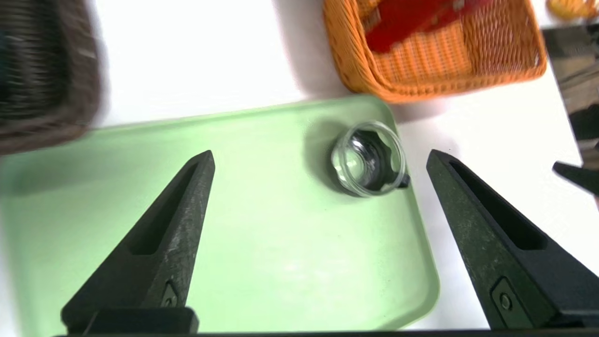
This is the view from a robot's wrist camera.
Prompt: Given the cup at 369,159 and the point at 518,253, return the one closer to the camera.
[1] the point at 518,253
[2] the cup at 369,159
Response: 1

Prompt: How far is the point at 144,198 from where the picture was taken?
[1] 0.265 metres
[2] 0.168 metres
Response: 1

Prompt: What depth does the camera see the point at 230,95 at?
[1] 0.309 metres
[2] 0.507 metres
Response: 1

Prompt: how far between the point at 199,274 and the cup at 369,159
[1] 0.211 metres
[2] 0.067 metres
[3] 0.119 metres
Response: 1

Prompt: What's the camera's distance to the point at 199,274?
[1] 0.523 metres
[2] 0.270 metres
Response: 2

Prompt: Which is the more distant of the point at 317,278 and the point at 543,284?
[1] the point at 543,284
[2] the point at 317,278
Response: 2

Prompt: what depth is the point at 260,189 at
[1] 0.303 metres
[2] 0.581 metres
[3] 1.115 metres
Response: 1

